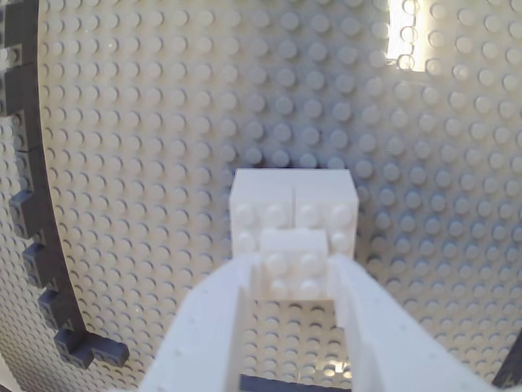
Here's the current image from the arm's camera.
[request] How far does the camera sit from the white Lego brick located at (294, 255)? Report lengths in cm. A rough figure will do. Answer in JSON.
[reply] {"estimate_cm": 11}
